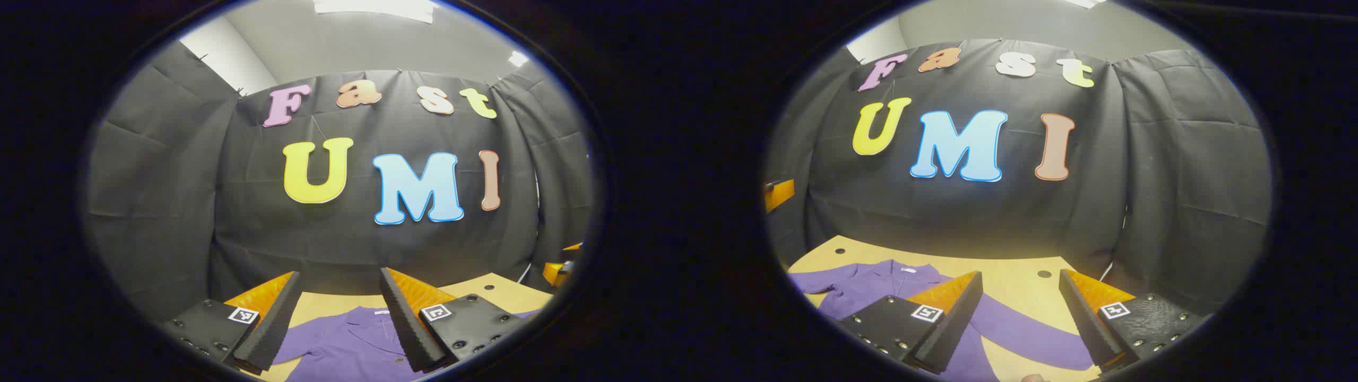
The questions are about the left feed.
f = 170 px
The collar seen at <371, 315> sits 453 millimeters from the camera.
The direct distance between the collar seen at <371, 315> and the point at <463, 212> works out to 610 millimeters.
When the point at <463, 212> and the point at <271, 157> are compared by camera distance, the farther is the point at <271, 157>.
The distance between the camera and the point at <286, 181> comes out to 770 millimeters.
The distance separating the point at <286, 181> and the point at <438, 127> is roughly 812 millimeters.
